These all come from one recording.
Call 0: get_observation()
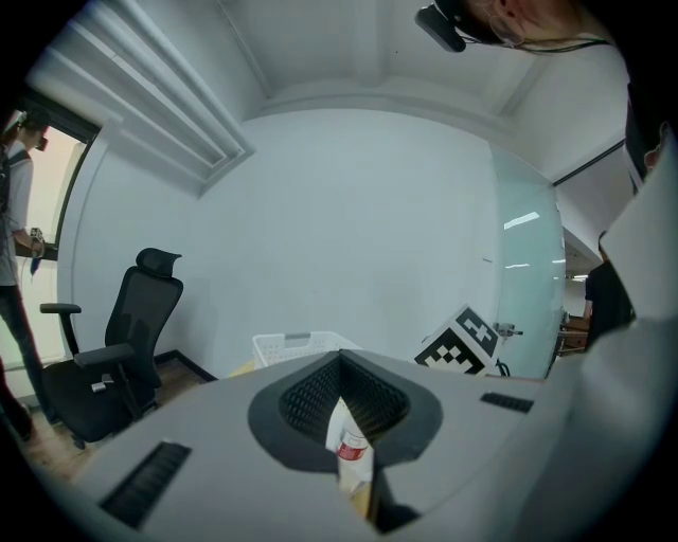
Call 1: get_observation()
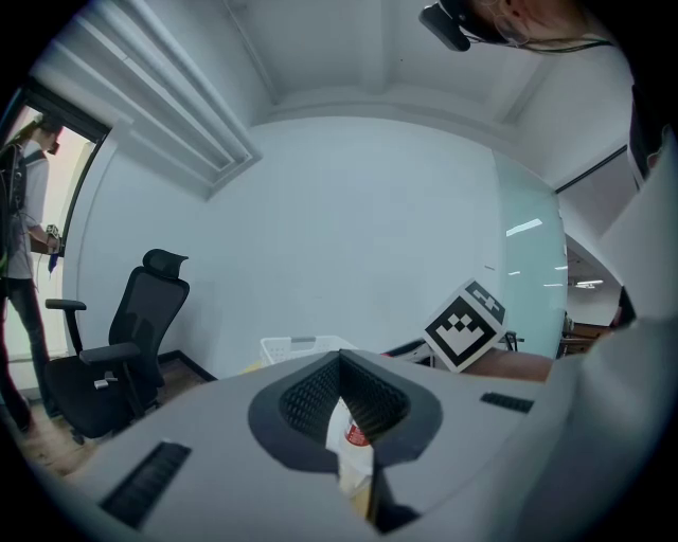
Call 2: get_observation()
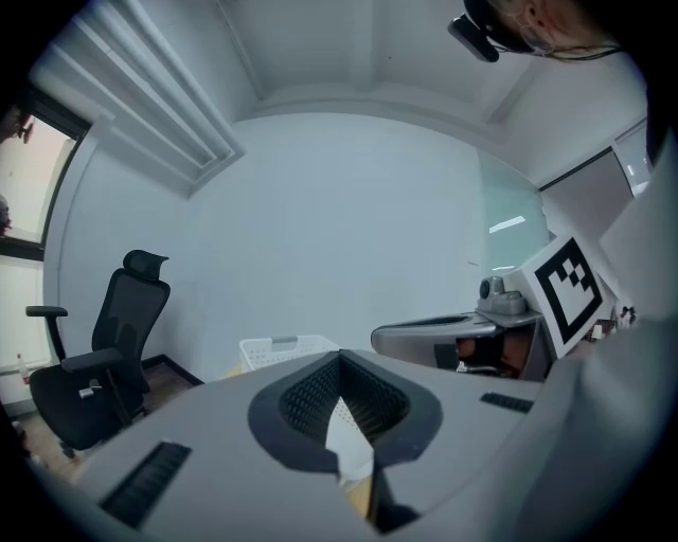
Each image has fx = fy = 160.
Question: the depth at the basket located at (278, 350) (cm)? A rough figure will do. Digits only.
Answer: 40

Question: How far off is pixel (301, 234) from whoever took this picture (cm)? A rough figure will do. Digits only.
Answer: 96

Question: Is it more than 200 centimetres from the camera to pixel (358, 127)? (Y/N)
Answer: N

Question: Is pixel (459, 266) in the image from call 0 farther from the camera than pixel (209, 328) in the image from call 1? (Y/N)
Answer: N

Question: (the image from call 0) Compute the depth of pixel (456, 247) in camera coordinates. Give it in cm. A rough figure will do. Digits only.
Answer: 85

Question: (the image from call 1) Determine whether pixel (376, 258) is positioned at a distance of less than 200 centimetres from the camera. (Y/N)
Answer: Y

